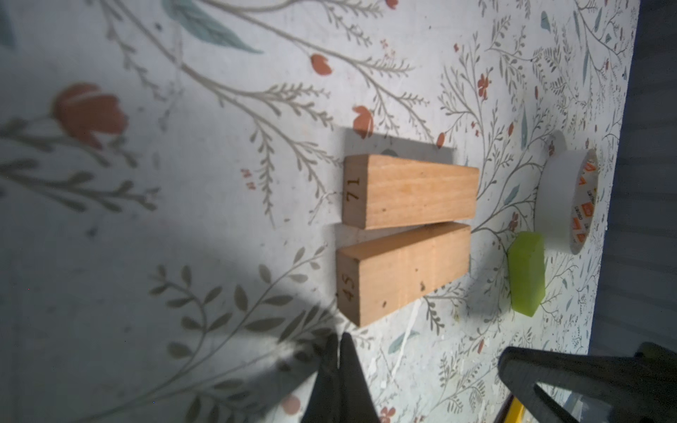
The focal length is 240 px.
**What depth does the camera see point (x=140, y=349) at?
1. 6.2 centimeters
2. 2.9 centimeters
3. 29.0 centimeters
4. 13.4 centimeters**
1

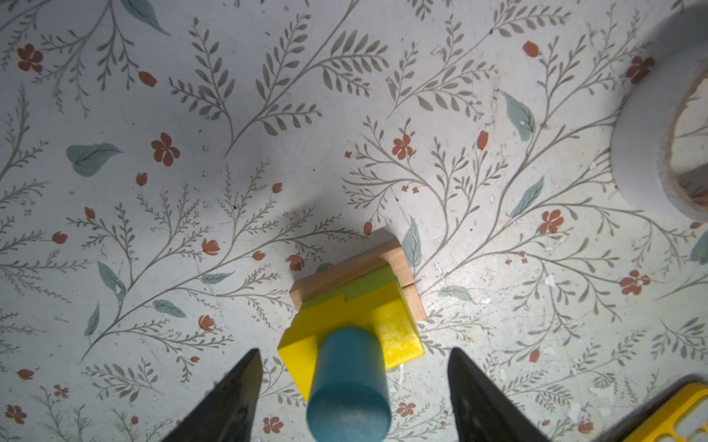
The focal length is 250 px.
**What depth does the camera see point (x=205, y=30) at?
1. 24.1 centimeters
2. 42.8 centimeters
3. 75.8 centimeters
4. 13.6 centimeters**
4

